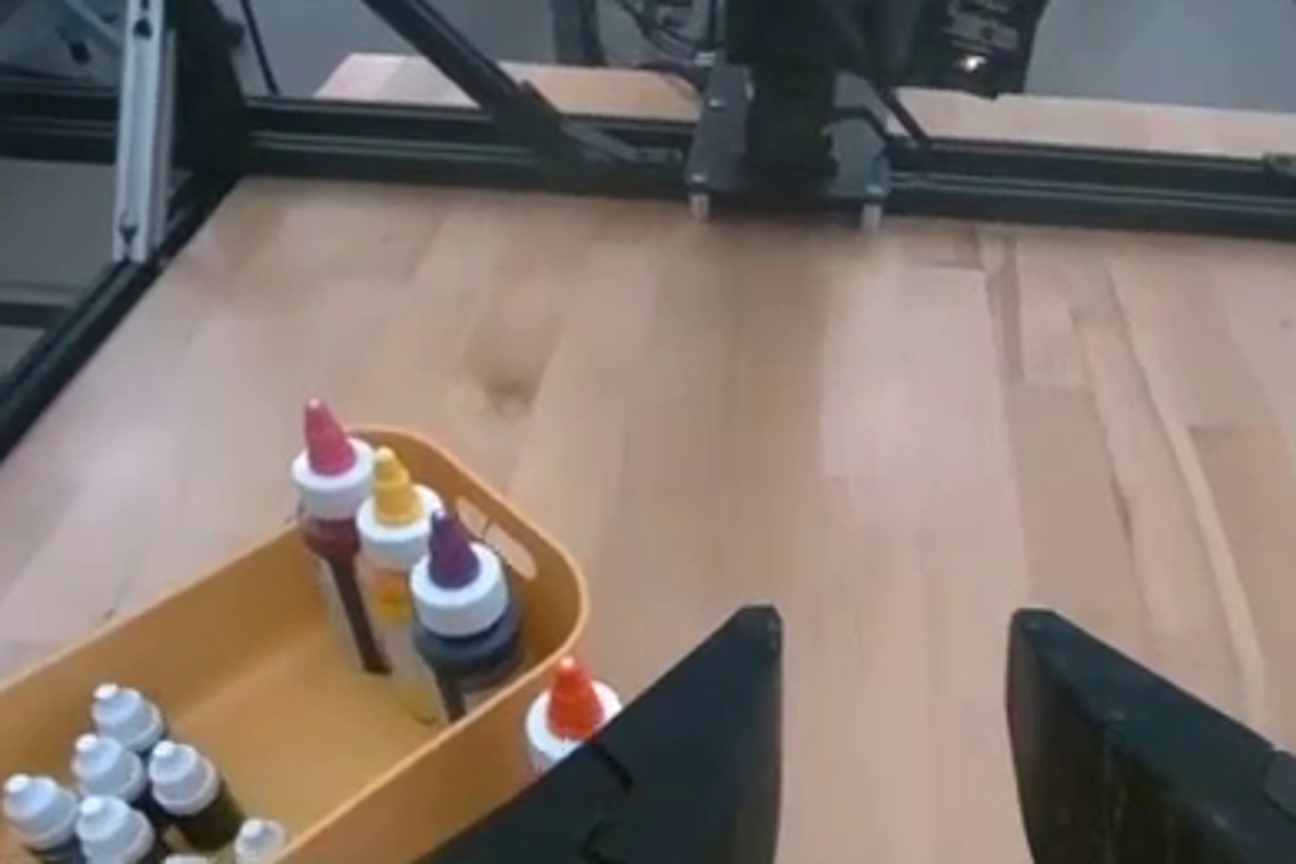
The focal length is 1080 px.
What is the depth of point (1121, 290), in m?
0.64
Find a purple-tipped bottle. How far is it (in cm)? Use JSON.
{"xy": [466, 619], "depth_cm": 31.9}
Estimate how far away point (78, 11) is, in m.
2.69
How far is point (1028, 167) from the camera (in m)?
0.71
